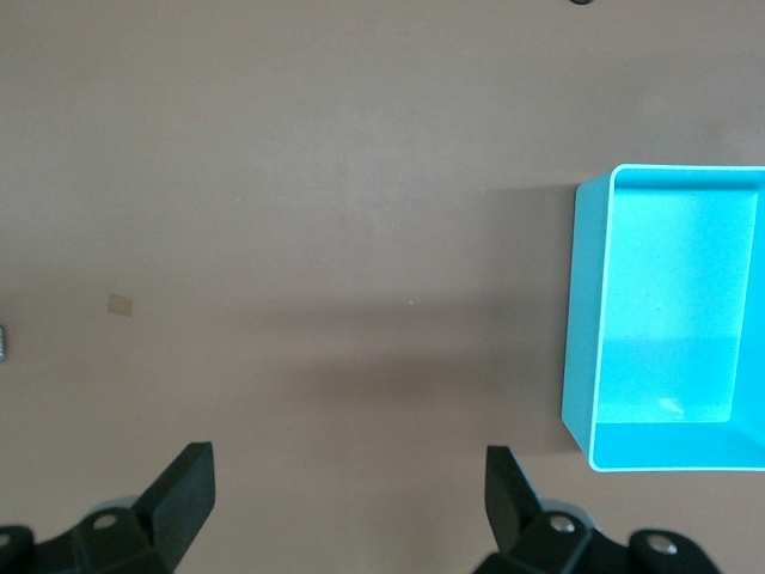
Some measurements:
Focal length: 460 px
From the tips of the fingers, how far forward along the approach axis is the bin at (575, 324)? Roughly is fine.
37cm.

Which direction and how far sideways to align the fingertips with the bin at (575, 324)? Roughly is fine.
Right: 24cm.

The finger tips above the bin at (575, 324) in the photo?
No.

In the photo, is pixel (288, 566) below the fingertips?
Yes.

